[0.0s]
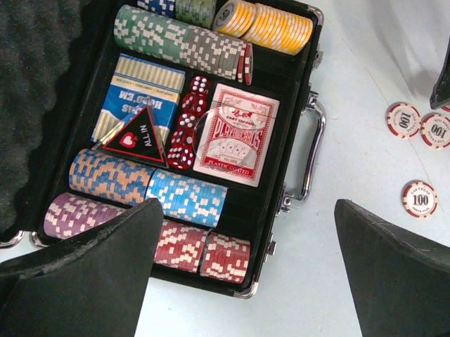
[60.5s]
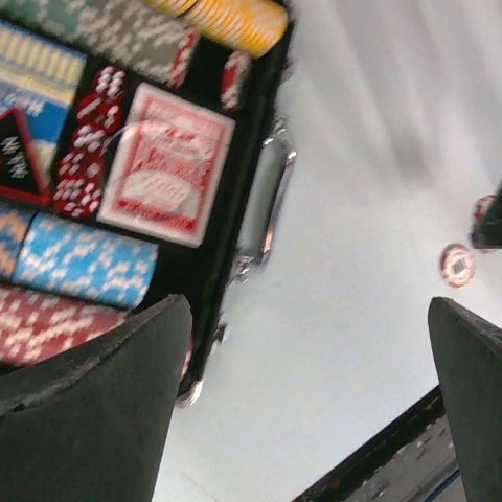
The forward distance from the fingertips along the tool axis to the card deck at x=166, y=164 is 14.5 cm.
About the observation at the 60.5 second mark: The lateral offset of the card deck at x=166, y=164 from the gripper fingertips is 9.0 cm to the left.
